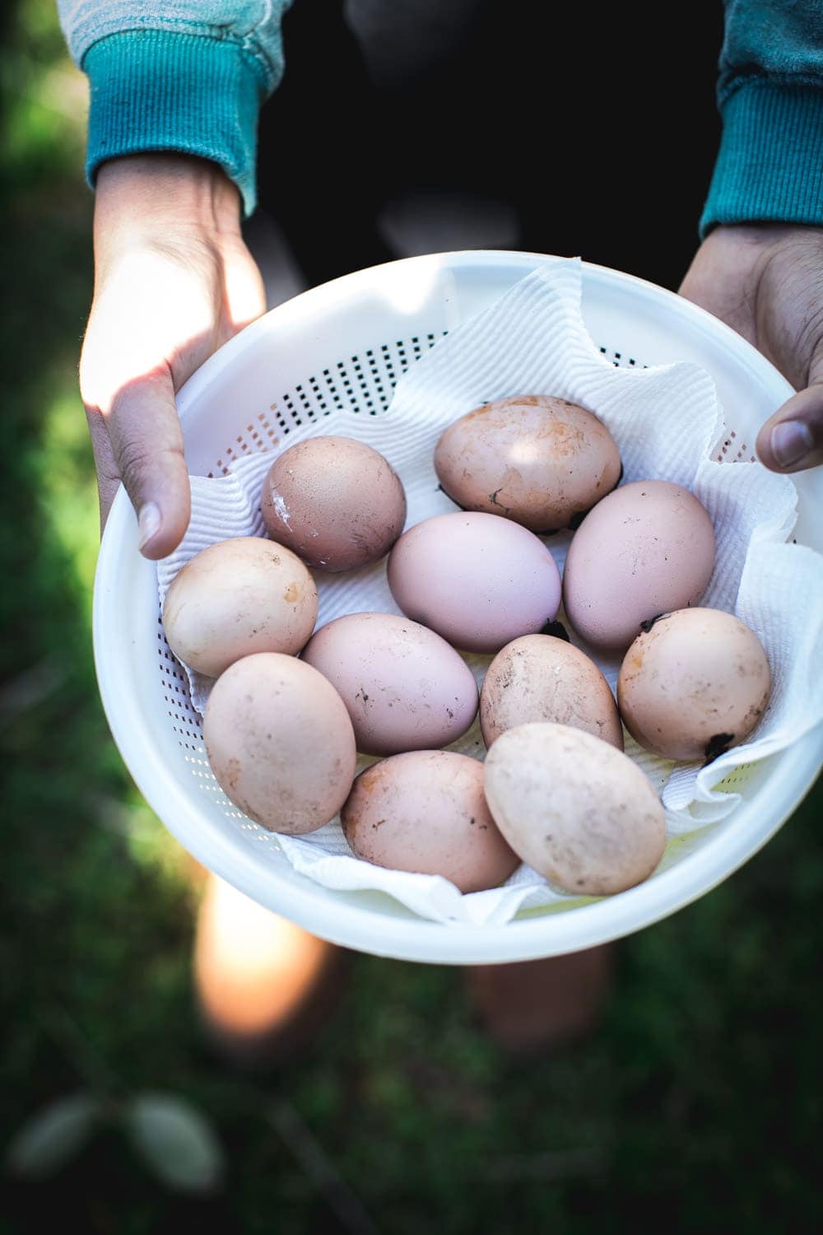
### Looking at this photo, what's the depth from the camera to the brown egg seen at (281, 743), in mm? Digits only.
452

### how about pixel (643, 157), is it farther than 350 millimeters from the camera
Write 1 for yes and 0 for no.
1

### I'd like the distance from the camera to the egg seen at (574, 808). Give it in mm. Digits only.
441

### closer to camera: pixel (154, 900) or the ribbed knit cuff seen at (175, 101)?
ribbed knit cuff seen at (175, 101)

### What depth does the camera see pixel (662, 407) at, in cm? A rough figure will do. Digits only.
52

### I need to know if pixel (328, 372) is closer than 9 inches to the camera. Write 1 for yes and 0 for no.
0

